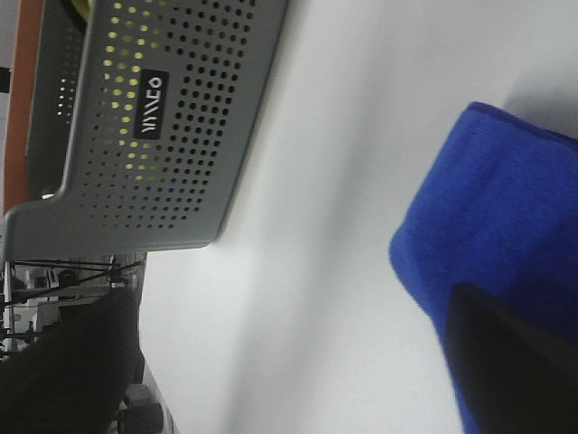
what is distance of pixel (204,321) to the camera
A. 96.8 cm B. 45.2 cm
B. 45.2 cm
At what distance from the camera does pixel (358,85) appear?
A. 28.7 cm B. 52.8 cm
A. 28.7 cm
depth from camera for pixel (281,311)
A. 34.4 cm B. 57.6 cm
A. 34.4 cm
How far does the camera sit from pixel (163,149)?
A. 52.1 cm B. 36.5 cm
B. 36.5 cm
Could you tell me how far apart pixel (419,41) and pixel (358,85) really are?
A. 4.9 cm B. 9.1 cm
A. 4.9 cm
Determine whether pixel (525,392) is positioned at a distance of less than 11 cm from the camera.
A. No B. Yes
B. Yes
